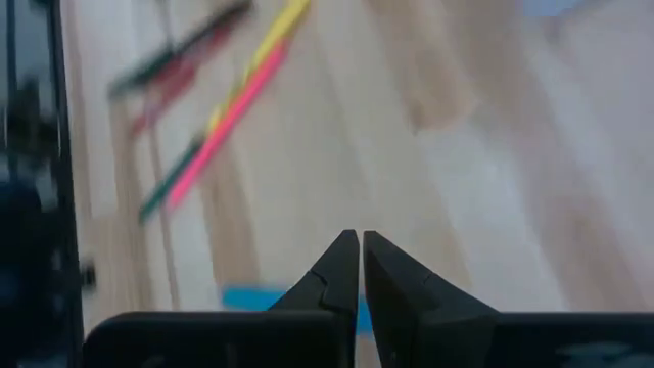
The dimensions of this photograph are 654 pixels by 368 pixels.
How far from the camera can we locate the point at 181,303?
10.33 inches

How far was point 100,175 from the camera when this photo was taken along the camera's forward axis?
31.5 cm

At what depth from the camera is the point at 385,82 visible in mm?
242

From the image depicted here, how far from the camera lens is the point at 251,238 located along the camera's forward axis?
0.831ft

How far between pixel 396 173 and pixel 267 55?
0.145 m

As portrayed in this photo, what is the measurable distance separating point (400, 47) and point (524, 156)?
4.54 inches

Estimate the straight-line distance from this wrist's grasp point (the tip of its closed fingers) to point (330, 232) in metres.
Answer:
0.127

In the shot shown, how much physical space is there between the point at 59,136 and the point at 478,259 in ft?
1.284

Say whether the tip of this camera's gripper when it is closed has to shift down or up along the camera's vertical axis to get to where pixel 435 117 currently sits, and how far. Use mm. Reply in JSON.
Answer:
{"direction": "up", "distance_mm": 66}

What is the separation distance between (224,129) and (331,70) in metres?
0.100

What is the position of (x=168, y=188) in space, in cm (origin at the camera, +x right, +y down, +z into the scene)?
(-13.7, 0.1, 28.6)

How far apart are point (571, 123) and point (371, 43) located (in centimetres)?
14.4

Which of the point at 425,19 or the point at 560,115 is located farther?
the point at 425,19

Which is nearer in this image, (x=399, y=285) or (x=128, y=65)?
(x=399, y=285)

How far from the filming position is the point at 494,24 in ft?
0.739

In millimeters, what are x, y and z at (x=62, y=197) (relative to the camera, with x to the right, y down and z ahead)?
(-258, 10, 322)

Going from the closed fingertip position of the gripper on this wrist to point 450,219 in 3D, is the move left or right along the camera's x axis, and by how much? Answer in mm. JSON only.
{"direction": "right", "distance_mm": 68}

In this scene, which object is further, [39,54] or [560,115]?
[39,54]

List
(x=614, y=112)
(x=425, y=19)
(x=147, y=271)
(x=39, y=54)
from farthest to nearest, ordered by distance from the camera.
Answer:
(x=39, y=54) → (x=147, y=271) → (x=425, y=19) → (x=614, y=112)

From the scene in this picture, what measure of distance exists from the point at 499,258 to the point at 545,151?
2.80 inches

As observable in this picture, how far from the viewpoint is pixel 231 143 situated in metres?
0.274

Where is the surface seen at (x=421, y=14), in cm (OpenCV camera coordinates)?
(6.9, -12.6, 24.3)

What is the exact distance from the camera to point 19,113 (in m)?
0.303

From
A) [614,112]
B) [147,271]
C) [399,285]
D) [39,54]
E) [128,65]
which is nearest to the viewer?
[399,285]

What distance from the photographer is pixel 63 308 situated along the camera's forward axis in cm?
29.3

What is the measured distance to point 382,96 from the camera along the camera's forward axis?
0.241 m

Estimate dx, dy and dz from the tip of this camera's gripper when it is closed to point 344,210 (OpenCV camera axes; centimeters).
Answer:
(0.2, -0.2, 12.6)
